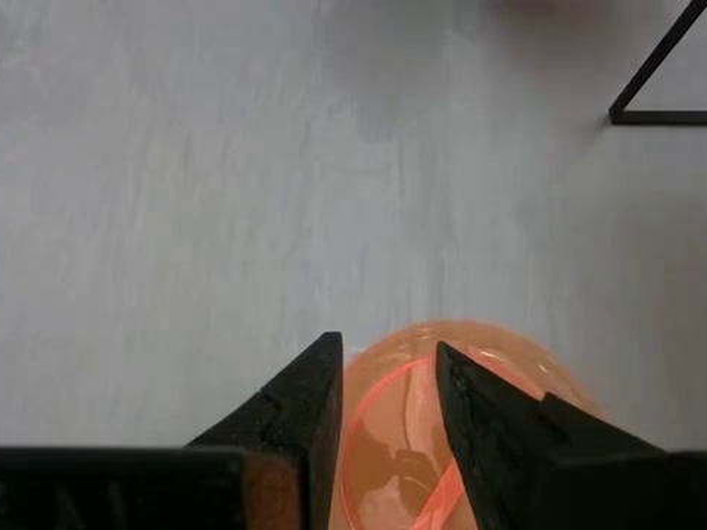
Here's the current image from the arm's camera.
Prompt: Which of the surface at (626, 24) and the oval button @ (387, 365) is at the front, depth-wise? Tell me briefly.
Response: I can't spot any oval button.

Prompt: Check whether the camera can see an orange plate.
Response: Yes.

